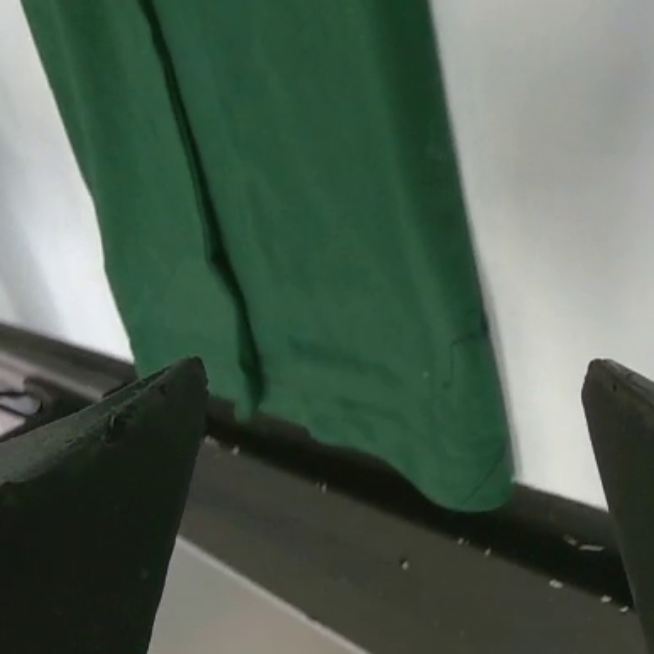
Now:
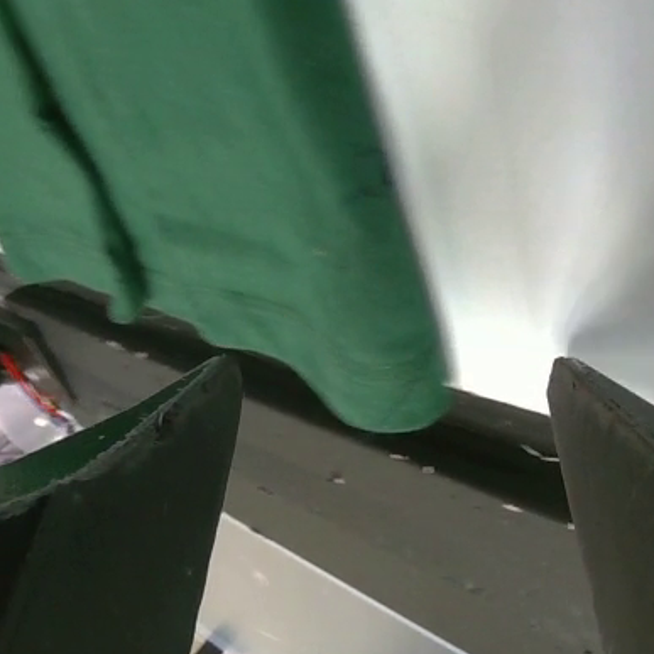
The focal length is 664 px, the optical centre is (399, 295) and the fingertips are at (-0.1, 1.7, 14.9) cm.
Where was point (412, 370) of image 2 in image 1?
[490, 464]
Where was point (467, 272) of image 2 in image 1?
[537, 398]
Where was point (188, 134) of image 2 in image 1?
[334, 285]
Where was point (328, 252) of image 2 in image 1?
[436, 375]
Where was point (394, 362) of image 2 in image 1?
[478, 457]
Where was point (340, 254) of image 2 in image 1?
[446, 376]
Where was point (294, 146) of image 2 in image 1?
[421, 302]
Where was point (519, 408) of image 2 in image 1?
[565, 499]
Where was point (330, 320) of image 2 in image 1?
[430, 423]
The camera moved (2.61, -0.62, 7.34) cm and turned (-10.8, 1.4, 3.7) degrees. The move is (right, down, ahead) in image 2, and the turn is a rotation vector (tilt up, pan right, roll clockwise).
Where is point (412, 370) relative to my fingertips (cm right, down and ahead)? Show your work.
Match in image 1: (490, 464)
Lens distortion: small
Corrected for the turn = (490, 464) rotated by (10.8, -1.4, -3.7) degrees = (478, 330)
Shift in x = 478 - 412 = 66 px
Pixels from centre = 478 - 399 = 79 px
Depth = (focal length × move right - pixels from centre × move ahead) / shift = (664 × 2.61 - 79 × 7.34) / 66 = (1733.04 - 579.86) / 66 = 1153.18 / 66 = 17.5 cm
Right of the camera = (x - centre x) × depth / focal length = (412 - 399) × 17.5 / 664 = 0.3 cm
Down from the camera = (y - centre y) × depth / focal length = (370 - 295) × 17.5 / 664 = 2.0 cm
From the fingertips = (right, down, depth) - fingertips = (0.3, 2.0, 17.5) - (-0.1, 1.7, 14.9) = (0.4, 0.3, 2.6) cm
If I closed now, would that point be between the fingertips? no
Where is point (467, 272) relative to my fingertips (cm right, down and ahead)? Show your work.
Match in image 1: (537, 398)
Lens distortion: small
Corrected for the turn = (537, 398) rotated by (10.8, -1.4, -3.7) degrees = (521, 263)
Shift in x = 521 - 467 = 54 px
Pixels from centre = 521 - 399 = 122 px
Depth = (focal length × move right - pixels from centre × move ahead) / shift = (664 × 2.61 - 122 × 7.34) / 54 = (1733.04 - 895.48) / 54 = 837.56 / 54 = 15.5 cm
Right of the camera = (x - centre x) × depth / focal length = (467 - 399) × 15.5 / 664 = 1.6 cm
Down from the camera = (y - centre y) × depth / focal length = (272 - 295) × 15.5 / 664 = -0.5 cm
From the fingertips = (right, down, depth) - fingertips = (1.6, -0.5, 15.5) - (-0.1, 1.7, 14.9) = (1.7, -2.2, 0.6) cm
If I closed now, would that point be between the fingertips? no
